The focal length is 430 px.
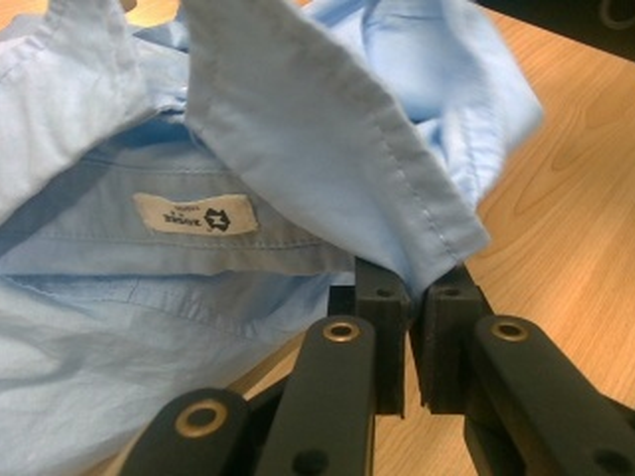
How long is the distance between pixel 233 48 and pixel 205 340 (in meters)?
0.11

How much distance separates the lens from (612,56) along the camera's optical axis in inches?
13.25

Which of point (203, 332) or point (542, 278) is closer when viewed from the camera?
point (203, 332)

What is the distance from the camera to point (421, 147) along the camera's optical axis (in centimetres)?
8.4

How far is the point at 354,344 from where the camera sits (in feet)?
0.22

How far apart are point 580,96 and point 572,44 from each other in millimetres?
84

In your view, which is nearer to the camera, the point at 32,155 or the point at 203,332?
the point at 32,155

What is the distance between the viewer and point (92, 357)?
15.9cm

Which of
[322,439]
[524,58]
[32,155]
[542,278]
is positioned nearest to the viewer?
[322,439]

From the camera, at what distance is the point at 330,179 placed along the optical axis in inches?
3.59

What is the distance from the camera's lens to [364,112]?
83mm

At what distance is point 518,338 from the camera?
0.218 ft

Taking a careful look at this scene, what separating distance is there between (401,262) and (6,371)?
0.15 meters

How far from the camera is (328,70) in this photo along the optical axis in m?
0.08

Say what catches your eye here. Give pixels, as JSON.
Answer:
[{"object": "neck label", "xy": [195, 213]}]

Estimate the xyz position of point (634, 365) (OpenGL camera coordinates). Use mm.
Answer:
(133, -54, -168)

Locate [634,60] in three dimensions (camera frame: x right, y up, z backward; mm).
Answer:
(263, 148, -333)

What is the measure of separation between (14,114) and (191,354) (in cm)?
9.4
